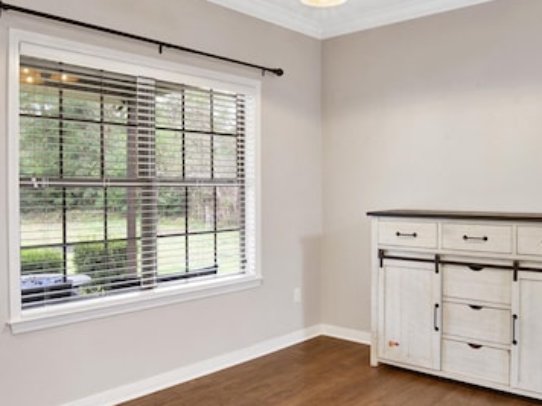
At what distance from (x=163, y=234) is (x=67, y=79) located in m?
1.14

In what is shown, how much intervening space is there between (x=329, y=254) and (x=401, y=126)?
4.15ft

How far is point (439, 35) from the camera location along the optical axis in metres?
4.07

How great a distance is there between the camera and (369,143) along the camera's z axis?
14.6 feet

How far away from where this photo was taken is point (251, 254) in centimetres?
414

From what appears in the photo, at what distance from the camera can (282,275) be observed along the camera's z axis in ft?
14.4

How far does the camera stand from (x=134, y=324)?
332cm

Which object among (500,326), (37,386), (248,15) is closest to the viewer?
(37,386)

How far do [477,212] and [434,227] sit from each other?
1.60 ft

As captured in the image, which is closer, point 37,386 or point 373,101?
point 37,386

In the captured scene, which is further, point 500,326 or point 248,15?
point 248,15

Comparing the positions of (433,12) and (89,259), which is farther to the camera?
(433,12)

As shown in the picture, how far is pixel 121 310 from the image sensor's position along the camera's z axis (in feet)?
10.6

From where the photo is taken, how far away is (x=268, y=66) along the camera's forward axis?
4.23m

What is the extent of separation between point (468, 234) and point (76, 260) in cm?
243

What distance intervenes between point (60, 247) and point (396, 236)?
2217 millimetres

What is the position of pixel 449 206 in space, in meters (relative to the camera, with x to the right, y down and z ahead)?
(1.34, 0.02, 4.05)

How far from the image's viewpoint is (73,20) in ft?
9.76

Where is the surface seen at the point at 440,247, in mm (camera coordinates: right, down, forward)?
(1126, 292, 3596)

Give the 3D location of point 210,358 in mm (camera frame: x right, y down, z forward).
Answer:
(-428, 1099, 3797)

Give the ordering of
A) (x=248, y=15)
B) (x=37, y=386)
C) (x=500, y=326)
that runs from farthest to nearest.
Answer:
1. (x=248, y=15)
2. (x=500, y=326)
3. (x=37, y=386)

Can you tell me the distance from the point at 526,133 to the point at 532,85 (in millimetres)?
319

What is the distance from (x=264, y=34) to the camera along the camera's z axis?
4.20 meters
